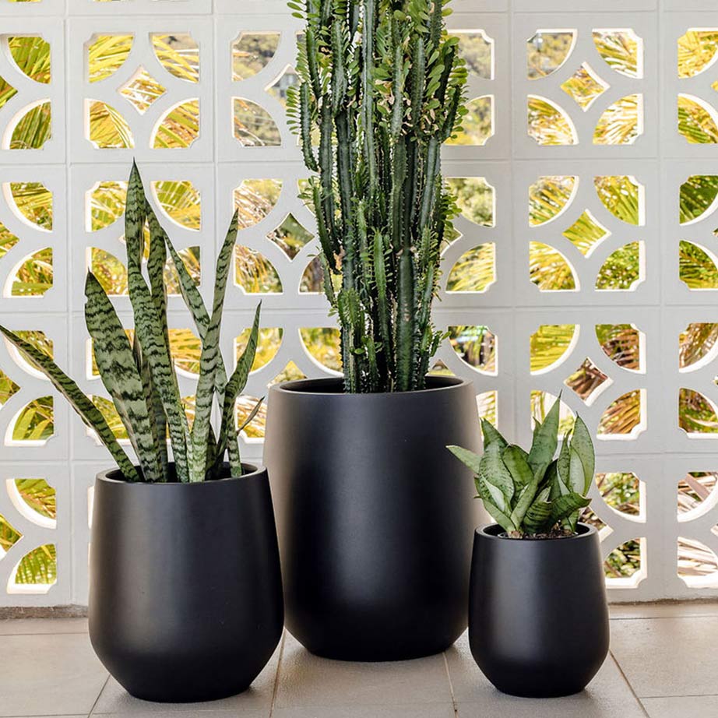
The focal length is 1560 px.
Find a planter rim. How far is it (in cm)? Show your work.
Pixel: (329, 381)
Edges: (270, 388), (469, 384)
Span in the image = sqrt((469 - 270)**2 + (388 - 384)**2) = 199 px
Physical span ~ 38.6 cm
Depth = focal length * physical span / span in the image = 1560 * 38.6 / 199 = 302.6 cm
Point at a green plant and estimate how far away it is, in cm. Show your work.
Pixel: (533, 477)
Edges: (476, 480), (593, 474)
Span in the image = sqrt((593 - 476)**2 + (480 - 474)**2) = 117 px
Physical span ~ 20.4 cm
Depth = focal length * physical span / span in the image = 1560 * 20.4 / 117 = 272.0 cm
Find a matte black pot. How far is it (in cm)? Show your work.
Pixel: (372, 515)
Edges: (365, 395), (384, 659)
Span in the image = sqrt((384 - 365)**2 + (659 - 395)**2) = 265 px
Physical span ~ 48.3 cm
Depth = focal length * physical span / span in the image = 1560 * 48.3 / 265 = 284.3 cm
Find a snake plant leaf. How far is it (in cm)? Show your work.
Pixel: (153, 325)
Edges: (134, 164), (185, 480)
Span in the image = sqrt((185 - 134)**2 + (480 - 164)**2) = 320 px
Physical span ~ 56.0 cm
Depth = focal length * physical span / span in the image = 1560 * 56.0 / 320 = 273.0 cm
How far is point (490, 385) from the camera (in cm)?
326.0
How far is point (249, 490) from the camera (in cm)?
269.4
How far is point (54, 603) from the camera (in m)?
3.25
